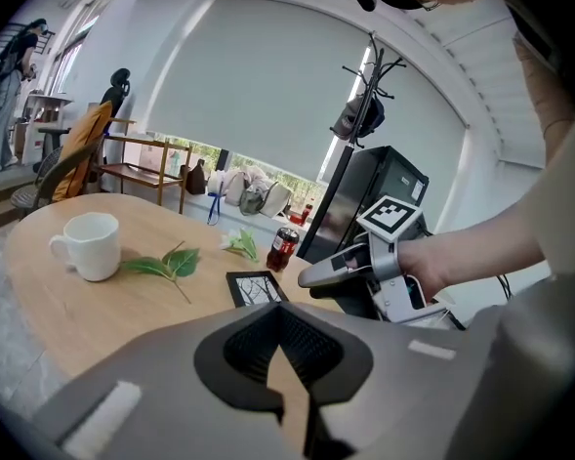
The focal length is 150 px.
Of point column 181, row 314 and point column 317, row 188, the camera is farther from point column 317, row 188.
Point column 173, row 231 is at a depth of 35.4 centimetres.
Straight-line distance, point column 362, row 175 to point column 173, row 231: 92.2 centimetres.
